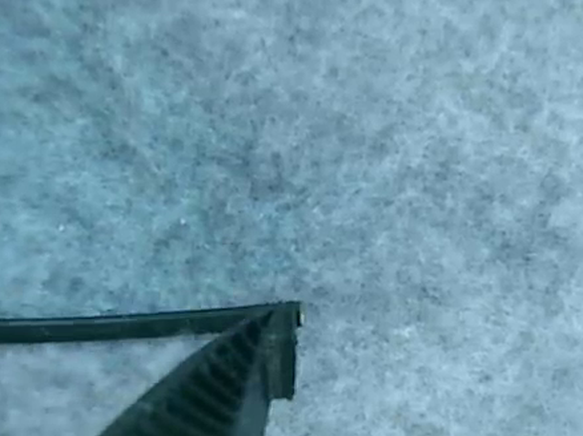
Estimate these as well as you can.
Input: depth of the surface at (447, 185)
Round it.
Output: Around 0.13m.
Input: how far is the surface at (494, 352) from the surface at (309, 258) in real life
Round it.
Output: Around 0.05m.
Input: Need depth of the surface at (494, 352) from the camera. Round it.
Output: Around 0.13m.
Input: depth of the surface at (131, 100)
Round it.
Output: Around 0.13m.
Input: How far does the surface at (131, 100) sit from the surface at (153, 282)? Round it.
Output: Around 0.04m.
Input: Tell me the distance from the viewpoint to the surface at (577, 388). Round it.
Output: Around 0.13m.
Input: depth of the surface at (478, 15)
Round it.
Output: Around 0.12m.
